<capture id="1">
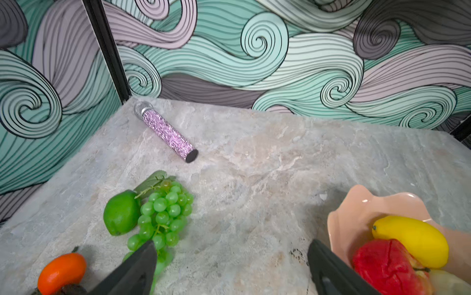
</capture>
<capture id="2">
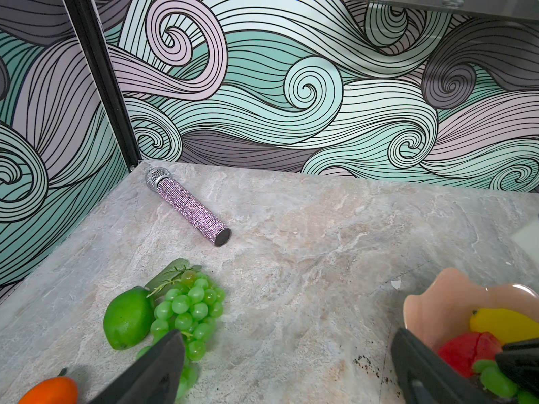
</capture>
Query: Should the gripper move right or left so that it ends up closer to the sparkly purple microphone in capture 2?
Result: left
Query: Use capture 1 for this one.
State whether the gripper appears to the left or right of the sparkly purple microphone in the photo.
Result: right
